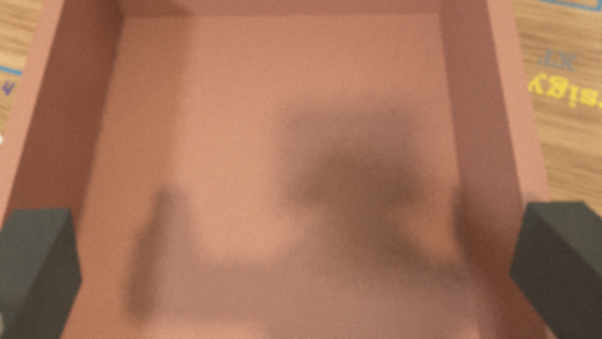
tool tip to the bin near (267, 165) (millimetres)	104
tool tip to point (59, 31) (millimetres)	131
